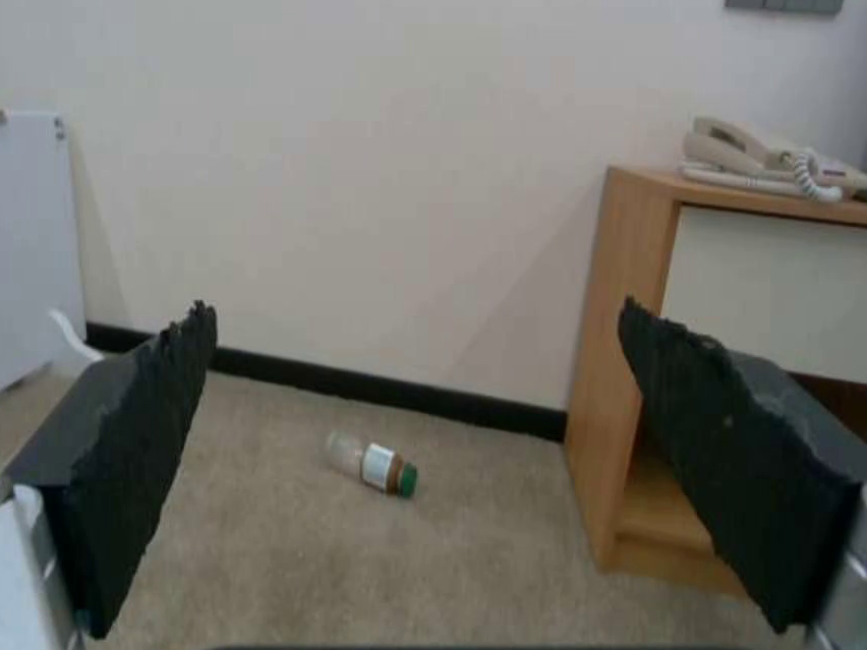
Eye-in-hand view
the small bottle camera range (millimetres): 845
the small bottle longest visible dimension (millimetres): 181
